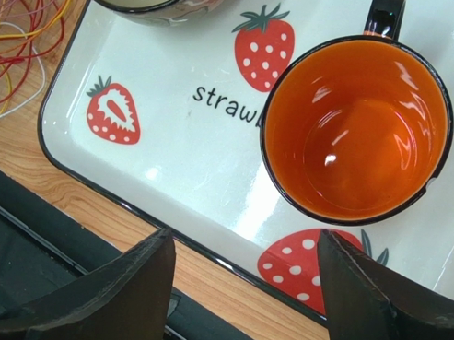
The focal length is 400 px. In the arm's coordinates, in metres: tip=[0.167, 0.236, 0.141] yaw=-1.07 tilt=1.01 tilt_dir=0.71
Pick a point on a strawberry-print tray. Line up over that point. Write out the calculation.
Strawberry-print tray: at (149, 132)
Going straight down, the gripper lands at: (306, 236)
Gap right in the picture ~ -0.124 m
Gap up in the picture ~ 0.084 m
Picture right, in the arm's axes = (cos(yaw), sin(yaw)) = (cos(-1.07), sin(-1.07)) = (0.480, -0.877)
Picture up, in the arm's axes = (-sin(yaw), cos(yaw)) = (0.877, 0.480)
Move = gap right * picture right + gap up * picture up = -0.124 * (0.480, -0.877) + 0.084 * (0.877, 0.480) = (0.014, 0.149) m
Goal = tip + move = (0.167, 0.236) + (0.014, 0.149) = (0.181, 0.385) m
Distance to move = sqrt(0.014**2 + 0.149**2) = 0.150 m
Already lined up (within 0.02 m)? 0.150 >= 0.02, so no
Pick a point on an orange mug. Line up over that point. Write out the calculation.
Orange mug: at (355, 123)
Going straight down, the gripper lands at: (306, 236)
Gap right in the picture ~ 0.036 m
Gap up in the picture ~ 0.074 m
Picture right, in the arm's axes = (cos(yaw), sin(yaw)) = (cos(-1.07), sin(-1.07)) = (0.480, -0.877)
Picture up, in the arm's axes = (-sin(yaw), cos(yaw)) = (0.877, 0.480)
Move = gap right * picture right + gap up * picture up = 0.036 * (0.480, -0.877) + 0.074 * (0.877, 0.480) = (0.082, 0.004) m
Goal = tip + move = (0.167, 0.236) + (0.082, 0.004) = (0.249, 0.240) m
Distance to move = sqrt(0.082**2 + 0.004**2) = 0.082 m
Already lined up (within 0.02 m)? 0.082 >= 0.02, so no
